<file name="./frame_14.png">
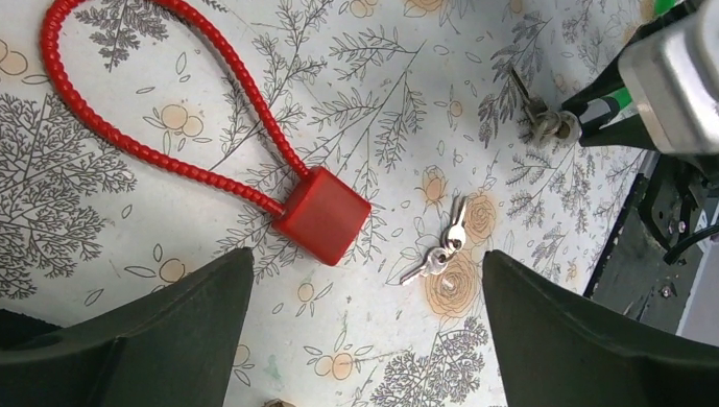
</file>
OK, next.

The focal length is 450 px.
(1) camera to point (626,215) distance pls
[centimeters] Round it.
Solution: ~34 cm
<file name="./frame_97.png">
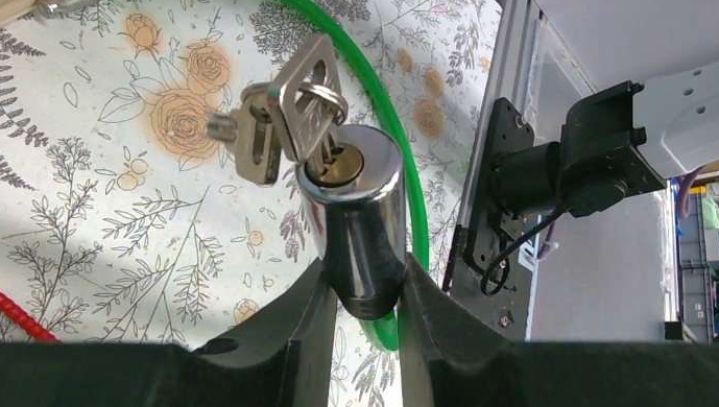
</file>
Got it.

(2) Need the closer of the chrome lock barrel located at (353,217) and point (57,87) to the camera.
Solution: The chrome lock barrel located at (353,217)
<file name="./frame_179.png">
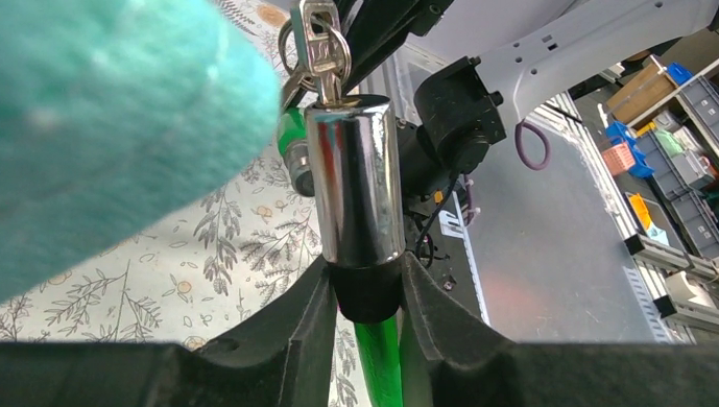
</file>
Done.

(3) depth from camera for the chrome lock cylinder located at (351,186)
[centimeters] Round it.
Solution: ~10 cm
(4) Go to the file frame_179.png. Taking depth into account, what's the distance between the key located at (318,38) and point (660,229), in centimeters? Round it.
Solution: ~349 cm
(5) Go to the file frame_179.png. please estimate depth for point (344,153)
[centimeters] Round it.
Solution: ~10 cm
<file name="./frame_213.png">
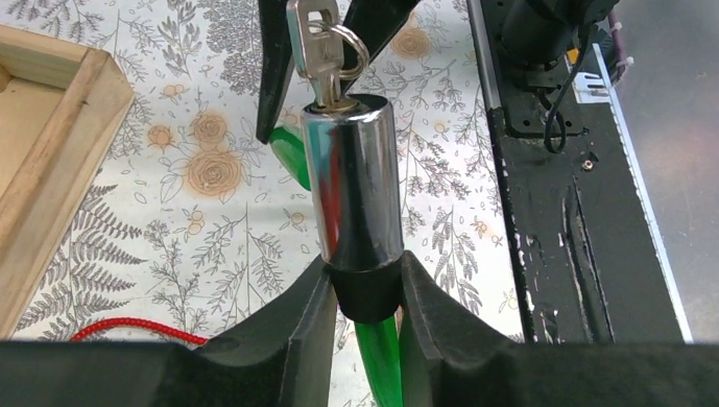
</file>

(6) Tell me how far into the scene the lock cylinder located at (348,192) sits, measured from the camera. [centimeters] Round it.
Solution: ~10 cm
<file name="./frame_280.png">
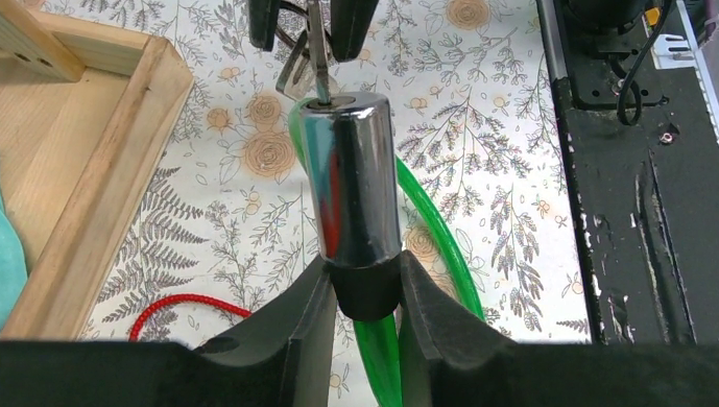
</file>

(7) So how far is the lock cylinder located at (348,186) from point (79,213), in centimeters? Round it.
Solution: ~27 cm
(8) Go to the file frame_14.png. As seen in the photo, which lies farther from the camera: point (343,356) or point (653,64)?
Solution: Point (343,356)
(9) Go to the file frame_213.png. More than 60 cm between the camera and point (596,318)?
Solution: Nope
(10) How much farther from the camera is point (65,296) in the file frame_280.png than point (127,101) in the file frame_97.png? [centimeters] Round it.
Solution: 6 cm
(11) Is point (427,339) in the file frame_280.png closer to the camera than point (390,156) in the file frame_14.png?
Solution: Yep
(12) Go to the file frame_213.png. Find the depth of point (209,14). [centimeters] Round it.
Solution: ~42 cm
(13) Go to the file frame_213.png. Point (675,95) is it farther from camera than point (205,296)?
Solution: Yep
